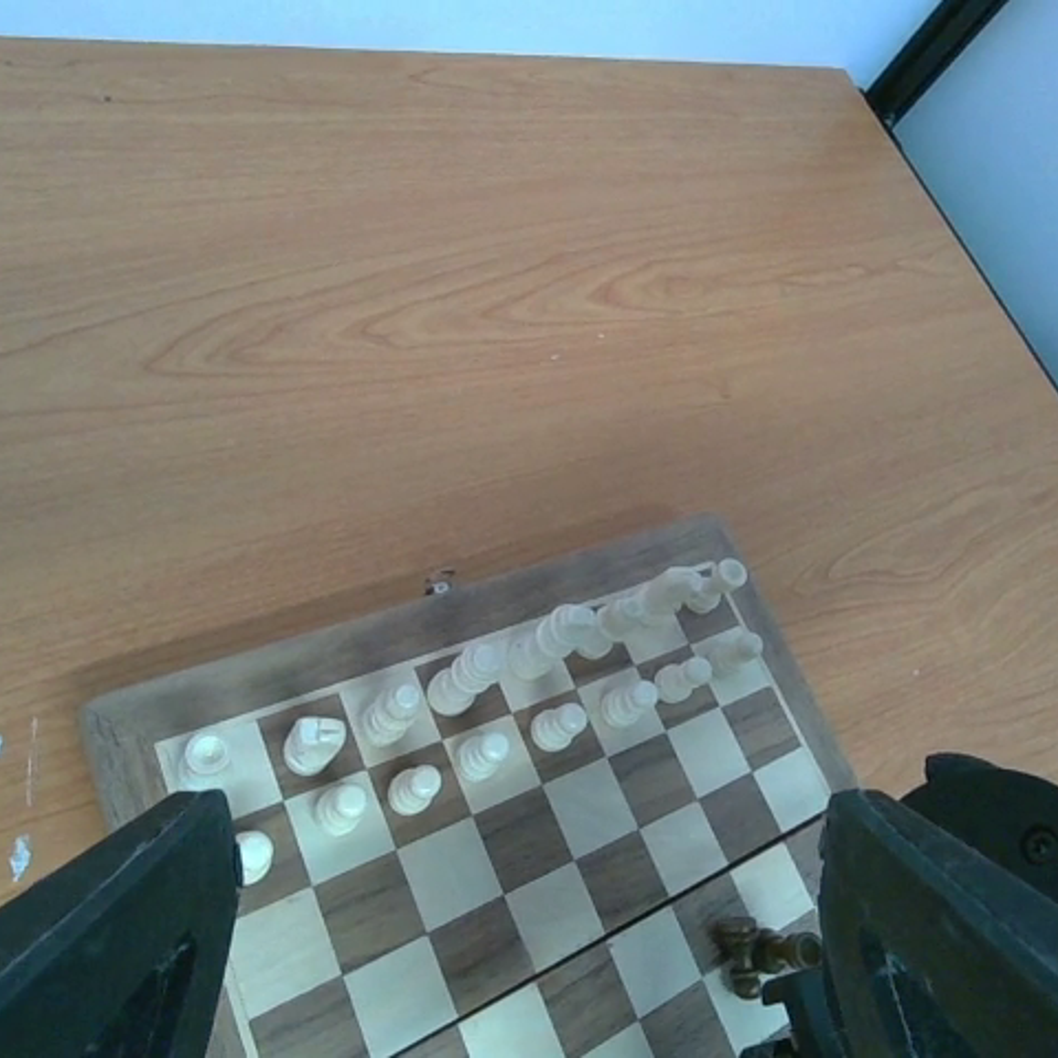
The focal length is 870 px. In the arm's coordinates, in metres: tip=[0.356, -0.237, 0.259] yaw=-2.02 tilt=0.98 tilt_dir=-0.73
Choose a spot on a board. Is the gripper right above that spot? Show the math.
Board: at (386, 935)
Going straight down, the gripper lands at: (270, 938)
Error right in the image ≈ 0.038 m
Error up in the image ≈ 0.002 m
Image right, in the arm's axes = (cos(yaw), sin(yaw)) = (cos(-2.02), sin(-2.02)) = (-0.434, -0.901)
Image up, in the arm's axes = (-sin(yaw), cos(yaw)) = (0.901, -0.434)
Move = error right × image right + error up × image up = 0.038 × (-0.434, -0.901) + 0.002 × (0.901, -0.434) = (-0.015, -0.035) m
New position = tip + move = (0.356, -0.237) + (-0.015, -0.035) = (0.341, -0.272) m
Length of the move = √((-0.015)² + (-0.035)²) = 0.038 m
Lined up (within 0.02 m)? 0.038 ≥ 0.02, so no
